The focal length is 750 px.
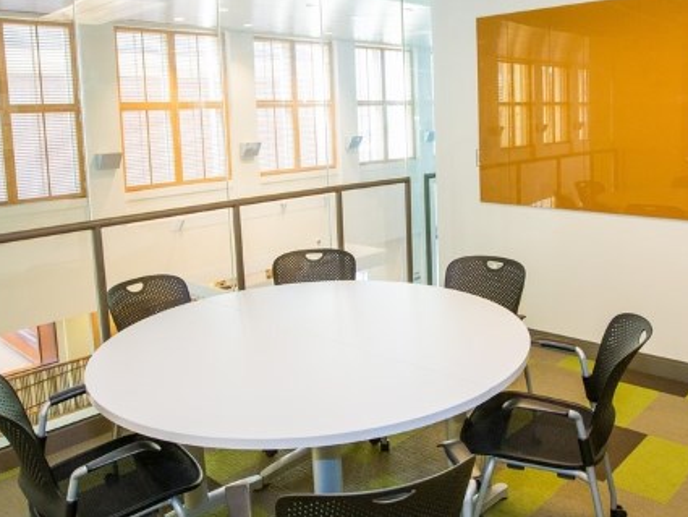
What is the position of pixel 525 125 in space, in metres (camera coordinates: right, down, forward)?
(1.23, -0.89, 5.04)

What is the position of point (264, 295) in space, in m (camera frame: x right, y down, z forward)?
(-0.37, 0.18, 3.50)

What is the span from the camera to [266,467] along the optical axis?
3529mm

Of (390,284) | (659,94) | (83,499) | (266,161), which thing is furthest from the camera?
(266,161)

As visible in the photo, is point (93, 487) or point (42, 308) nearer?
point (93, 487)

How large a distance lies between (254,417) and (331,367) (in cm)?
44

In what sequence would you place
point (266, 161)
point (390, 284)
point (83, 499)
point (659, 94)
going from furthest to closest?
point (266, 161)
point (659, 94)
point (390, 284)
point (83, 499)

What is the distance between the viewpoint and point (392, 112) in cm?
597

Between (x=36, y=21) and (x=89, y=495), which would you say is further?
(x=36, y=21)

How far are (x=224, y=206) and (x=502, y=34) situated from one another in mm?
2212

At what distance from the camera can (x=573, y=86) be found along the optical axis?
478 cm

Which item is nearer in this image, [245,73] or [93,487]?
[93,487]

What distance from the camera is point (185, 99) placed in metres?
4.85

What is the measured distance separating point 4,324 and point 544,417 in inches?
114

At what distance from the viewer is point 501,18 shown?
5108mm

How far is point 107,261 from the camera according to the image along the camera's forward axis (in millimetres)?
4257

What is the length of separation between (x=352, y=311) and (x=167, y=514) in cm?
113

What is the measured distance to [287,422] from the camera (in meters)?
2.01

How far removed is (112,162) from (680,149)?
3.31 m

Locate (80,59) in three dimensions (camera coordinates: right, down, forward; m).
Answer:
(-1.46, -1.10, 4.27)

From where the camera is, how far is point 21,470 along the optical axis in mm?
2214

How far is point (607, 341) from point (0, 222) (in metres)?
3.06

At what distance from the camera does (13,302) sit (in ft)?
13.2
